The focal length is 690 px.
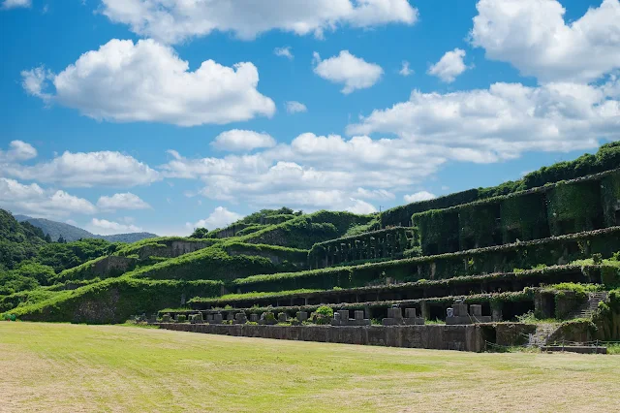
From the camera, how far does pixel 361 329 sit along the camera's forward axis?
116 ft

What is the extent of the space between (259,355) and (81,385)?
31.4ft

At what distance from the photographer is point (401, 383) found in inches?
707

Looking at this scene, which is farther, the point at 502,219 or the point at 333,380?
the point at 502,219

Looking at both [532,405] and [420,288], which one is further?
[420,288]

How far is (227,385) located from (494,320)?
26.5m

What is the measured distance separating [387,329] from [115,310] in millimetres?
53556

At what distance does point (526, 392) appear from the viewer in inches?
622

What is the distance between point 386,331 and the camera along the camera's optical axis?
3375 cm

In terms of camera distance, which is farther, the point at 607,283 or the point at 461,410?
the point at 607,283

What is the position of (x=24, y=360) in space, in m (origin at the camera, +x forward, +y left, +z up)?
(23.73, 9.83, -5.29)

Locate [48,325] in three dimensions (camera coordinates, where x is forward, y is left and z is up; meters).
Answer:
(59.31, 22.48, -10.22)

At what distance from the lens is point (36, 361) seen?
23562 mm

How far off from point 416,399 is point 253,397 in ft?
12.3

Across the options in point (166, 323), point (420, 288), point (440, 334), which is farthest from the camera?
point (166, 323)

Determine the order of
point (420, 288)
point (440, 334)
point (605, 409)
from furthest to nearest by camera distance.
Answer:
point (420, 288) → point (440, 334) → point (605, 409)

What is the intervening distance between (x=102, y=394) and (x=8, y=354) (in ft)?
37.2

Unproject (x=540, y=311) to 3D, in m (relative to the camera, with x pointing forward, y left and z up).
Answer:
(34.94, -11.67, -5.33)

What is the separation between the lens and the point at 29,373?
65.1 feet

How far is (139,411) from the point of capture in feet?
46.3

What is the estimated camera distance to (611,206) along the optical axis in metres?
52.4

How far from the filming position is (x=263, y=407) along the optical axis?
14.7 meters

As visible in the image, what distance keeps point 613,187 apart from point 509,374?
126ft
